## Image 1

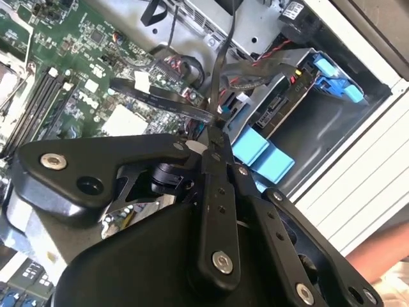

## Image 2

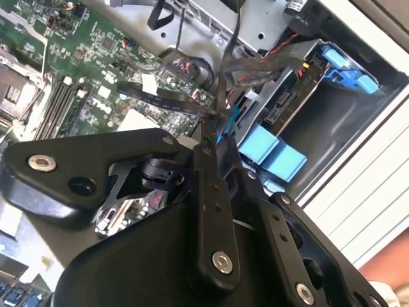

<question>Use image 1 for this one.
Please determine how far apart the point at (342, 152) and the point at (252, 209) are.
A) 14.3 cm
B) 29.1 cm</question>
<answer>A</answer>
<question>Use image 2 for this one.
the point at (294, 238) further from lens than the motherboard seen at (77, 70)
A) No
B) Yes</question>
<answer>A</answer>
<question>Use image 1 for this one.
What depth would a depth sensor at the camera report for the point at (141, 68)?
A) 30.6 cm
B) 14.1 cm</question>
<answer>A</answer>
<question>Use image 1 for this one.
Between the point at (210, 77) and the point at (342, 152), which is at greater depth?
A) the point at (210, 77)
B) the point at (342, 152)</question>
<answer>A</answer>
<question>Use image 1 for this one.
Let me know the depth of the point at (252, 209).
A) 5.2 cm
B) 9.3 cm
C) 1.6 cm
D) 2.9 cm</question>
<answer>B</answer>
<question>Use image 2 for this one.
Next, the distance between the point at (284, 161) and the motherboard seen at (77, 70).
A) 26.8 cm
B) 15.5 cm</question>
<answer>A</answer>
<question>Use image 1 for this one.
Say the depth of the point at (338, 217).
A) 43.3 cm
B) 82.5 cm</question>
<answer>A</answer>
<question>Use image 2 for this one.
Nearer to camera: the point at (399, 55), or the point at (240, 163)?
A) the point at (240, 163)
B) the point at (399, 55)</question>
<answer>A</answer>
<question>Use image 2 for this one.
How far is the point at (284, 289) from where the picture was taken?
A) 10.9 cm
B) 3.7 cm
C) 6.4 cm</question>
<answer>C</answer>
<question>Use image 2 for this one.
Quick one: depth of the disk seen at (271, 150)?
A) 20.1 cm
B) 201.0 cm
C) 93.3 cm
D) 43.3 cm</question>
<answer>A</answer>
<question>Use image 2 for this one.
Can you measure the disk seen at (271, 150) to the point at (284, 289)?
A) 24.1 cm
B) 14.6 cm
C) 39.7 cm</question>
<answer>B</answer>
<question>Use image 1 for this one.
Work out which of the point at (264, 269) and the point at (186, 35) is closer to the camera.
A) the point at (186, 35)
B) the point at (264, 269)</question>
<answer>B</answer>
